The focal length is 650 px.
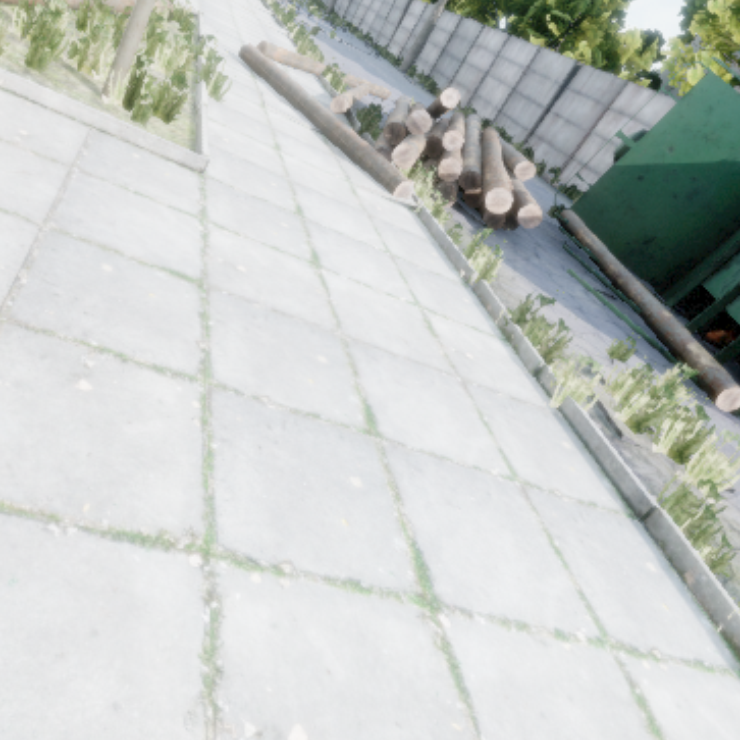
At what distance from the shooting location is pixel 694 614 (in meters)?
4.06

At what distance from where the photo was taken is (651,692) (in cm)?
330

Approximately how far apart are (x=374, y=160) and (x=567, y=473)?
5421mm

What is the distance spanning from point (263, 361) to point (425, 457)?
104 centimetres

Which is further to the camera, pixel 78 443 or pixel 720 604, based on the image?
pixel 720 604

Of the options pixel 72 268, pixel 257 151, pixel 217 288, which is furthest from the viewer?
pixel 257 151

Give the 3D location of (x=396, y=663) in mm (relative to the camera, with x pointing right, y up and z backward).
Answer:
(71, -1037, -2582)

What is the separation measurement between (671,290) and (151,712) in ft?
41.2

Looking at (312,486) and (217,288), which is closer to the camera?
(312,486)

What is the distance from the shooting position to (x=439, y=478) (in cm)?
372

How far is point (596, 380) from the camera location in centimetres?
543

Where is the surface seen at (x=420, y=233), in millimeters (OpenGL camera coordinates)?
(572, 1659, -7731)

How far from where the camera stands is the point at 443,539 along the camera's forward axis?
10.9ft

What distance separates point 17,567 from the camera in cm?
199

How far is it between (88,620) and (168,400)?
113 cm

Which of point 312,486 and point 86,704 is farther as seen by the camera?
point 312,486

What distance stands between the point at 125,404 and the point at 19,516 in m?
0.75

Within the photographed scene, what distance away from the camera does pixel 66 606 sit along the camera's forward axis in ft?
6.56

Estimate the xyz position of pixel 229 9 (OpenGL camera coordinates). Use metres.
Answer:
(-4.19, 10.76, -17.73)

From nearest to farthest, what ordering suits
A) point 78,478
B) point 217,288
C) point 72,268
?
1. point 78,478
2. point 72,268
3. point 217,288

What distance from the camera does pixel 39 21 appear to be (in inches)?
225

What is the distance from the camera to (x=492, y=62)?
91.4 feet

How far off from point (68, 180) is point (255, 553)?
295 centimetres
